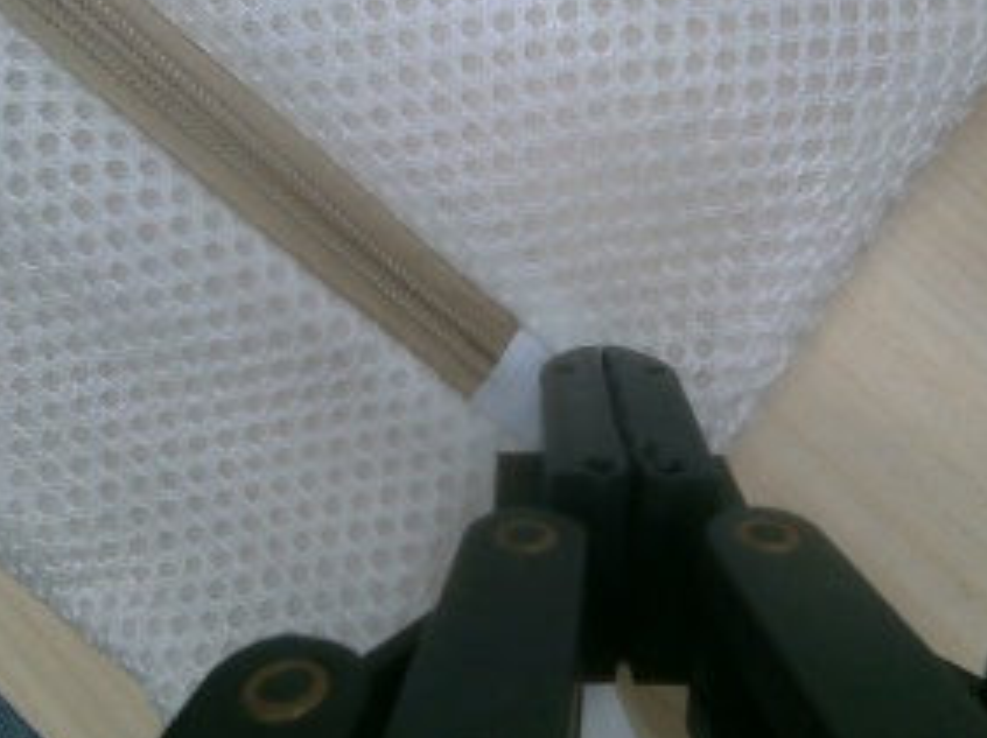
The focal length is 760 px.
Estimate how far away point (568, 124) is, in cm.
10.3
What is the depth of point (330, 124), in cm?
10.9
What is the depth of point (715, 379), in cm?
10.0
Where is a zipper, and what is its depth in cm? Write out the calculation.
Pixel: (246, 169)
Opposite edges: (207, 181), (270, 106)
Apparent size = sqrt((270 - 207)^2 + (181 - 106)^2) = 98 px
True size ≈ 1.4 cm
Distance = focal length * true size / apparent size = 760 * 1.4 / 98 = 10.9 cm
